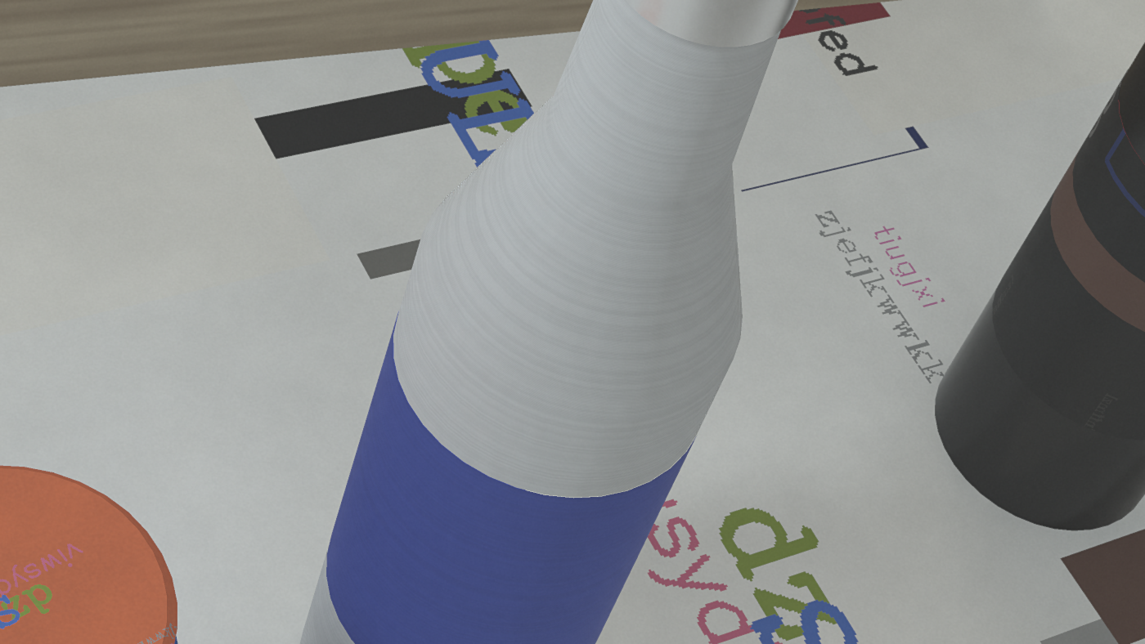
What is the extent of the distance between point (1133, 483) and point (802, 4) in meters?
0.189

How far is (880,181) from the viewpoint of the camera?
2.153 ft

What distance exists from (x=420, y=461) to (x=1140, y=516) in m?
0.250

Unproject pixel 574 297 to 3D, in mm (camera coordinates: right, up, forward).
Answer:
(0, 4, 386)

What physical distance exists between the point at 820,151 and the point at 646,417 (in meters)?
0.270

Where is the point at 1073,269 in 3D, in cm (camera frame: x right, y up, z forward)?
(11.6, 1.2, 53.9)

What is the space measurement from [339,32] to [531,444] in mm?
250

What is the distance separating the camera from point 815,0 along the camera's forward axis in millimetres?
693

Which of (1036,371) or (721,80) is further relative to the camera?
(1036,371)

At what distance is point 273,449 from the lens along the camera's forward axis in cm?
54.8

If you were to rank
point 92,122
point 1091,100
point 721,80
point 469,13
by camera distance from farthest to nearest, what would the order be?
point 1091,100 → point 469,13 → point 92,122 → point 721,80

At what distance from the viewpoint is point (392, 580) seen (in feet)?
1.480

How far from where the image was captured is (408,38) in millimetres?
640

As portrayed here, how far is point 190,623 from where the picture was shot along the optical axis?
0.514 metres

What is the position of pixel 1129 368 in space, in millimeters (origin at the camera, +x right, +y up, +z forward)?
(130, -11, 543)

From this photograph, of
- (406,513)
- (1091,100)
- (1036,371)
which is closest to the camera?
(406,513)

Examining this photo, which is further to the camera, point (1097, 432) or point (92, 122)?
point (92, 122)

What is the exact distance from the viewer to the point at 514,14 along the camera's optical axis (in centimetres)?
64.8

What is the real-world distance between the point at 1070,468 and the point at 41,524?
10.77 inches

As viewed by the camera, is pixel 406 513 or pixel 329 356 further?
pixel 329 356

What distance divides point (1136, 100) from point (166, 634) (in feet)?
0.811

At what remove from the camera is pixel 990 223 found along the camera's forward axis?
0.656 metres

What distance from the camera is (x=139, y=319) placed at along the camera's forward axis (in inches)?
22.14
